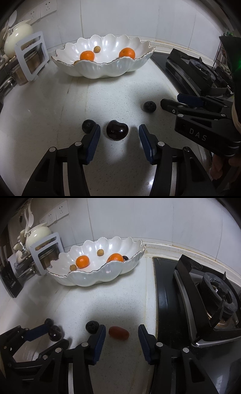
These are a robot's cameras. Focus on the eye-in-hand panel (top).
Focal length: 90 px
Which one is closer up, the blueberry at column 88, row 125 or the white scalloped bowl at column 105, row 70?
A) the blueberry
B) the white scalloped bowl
A
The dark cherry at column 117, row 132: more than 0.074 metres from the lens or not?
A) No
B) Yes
B
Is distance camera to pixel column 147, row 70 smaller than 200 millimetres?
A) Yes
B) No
B
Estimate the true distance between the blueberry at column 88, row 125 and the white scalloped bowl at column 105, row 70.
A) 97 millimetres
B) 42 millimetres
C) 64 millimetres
A
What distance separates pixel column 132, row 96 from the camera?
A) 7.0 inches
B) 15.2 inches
A
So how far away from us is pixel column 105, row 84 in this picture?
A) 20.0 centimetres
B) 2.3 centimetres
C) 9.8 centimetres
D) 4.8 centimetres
A
